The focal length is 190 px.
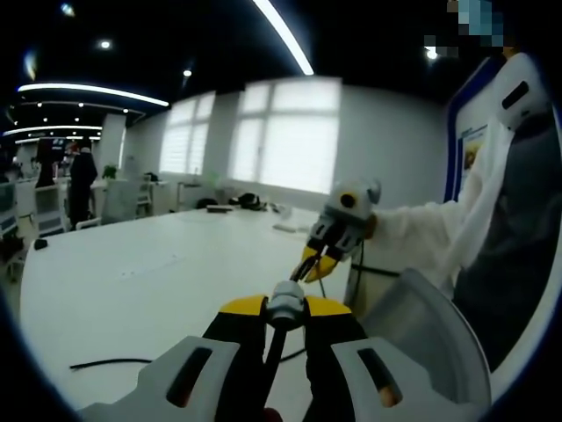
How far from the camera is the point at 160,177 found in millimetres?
3562

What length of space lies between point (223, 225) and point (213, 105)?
9.312ft

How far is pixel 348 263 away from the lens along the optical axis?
2.584 feet

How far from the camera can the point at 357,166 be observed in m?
2.214

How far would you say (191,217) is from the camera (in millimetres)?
1160

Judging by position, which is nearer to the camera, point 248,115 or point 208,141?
point 248,115

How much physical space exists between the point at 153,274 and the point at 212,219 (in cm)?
75.8

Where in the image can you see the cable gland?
[284, 303]

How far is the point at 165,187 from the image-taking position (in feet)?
9.344

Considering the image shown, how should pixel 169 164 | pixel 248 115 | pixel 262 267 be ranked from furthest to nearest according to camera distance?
pixel 169 164
pixel 248 115
pixel 262 267

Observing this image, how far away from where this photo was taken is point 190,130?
3099mm

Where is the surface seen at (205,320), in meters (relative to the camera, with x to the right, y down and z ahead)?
(-0.184, 0.257, 0.355)

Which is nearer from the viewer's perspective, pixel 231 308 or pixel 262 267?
pixel 231 308

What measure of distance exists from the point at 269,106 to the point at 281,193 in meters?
1.365

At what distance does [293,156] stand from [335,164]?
594mm

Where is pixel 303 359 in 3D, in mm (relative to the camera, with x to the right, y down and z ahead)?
(39, 299, 287)

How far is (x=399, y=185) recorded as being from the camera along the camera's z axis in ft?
6.700

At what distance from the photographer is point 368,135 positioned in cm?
210.4
